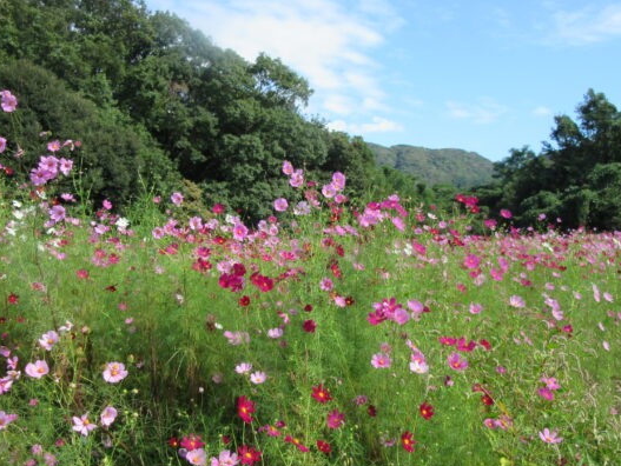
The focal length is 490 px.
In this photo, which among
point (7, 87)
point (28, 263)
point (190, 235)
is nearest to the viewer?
point (28, 263)

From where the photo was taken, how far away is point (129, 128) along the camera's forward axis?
17206 mm

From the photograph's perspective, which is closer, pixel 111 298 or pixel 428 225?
pixel 111 298

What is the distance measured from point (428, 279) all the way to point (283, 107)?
71.3 feet

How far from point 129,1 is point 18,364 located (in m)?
24.3

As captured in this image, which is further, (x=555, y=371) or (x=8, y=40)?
(x=8, y=40)

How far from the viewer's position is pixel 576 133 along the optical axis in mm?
25816

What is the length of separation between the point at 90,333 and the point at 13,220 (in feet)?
3.95

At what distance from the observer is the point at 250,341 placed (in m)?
2.20

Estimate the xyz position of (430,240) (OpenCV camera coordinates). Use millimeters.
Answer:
(810, 53, 3274)

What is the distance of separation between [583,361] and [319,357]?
2.25 metres

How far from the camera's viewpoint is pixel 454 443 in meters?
1.90

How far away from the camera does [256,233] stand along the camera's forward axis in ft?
11.0

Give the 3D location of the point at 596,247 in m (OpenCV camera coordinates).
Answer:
(3.40, 0.18, 5.77)

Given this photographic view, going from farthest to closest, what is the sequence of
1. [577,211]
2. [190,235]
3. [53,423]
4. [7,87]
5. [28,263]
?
[577,211]
[7,87]
[190,235]
[28,263]
[53,423]

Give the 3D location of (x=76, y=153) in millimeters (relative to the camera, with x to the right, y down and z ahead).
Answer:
(-6387, -2162, 13261)

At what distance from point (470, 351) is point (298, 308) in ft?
2.77

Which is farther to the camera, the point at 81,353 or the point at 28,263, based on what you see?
the point at 28,263

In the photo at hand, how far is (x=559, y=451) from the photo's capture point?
6.72 feet

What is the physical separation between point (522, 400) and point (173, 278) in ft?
6.37

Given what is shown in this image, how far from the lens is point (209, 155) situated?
21.1 meters

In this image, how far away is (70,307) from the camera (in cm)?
248

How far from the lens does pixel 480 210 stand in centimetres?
358
